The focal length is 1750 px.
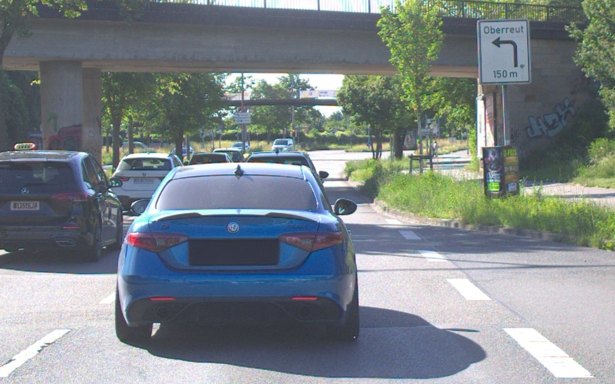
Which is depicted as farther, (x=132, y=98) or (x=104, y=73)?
(x=132, y=98)

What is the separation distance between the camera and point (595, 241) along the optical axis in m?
27.0

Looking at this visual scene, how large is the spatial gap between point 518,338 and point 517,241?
14305mm

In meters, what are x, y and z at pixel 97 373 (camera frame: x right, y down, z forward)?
(-1.44, 1.24, 12.10)

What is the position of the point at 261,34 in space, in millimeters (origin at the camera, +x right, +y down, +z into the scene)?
(-1618, -5439, 61020)

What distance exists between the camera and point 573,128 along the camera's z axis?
71027 millimetres

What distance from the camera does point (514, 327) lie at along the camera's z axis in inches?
597

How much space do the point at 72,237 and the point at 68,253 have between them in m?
0.22

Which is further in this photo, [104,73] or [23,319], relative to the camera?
[104,73]

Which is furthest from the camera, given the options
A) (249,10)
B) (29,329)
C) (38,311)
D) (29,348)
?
(249,10)

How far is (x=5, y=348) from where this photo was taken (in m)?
13.8

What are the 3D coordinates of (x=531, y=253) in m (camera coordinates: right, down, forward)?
(3.27, 0.89, 25.54)

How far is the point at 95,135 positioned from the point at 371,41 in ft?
39.6

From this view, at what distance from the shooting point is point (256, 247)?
12.4m

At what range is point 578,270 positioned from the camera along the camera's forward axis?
22120 millimetres

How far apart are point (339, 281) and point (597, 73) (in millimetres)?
60918

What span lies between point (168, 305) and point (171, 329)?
406 millimetres

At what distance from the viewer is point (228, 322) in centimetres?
1244

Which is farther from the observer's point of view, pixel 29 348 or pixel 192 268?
pixel 29 348

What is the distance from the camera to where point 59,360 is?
500 inches

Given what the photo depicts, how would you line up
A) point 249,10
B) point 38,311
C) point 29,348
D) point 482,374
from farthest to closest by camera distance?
point 249,10
point 38,311
point 29,348
point 482,374

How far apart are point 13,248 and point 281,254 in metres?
11.1

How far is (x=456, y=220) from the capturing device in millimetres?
34757
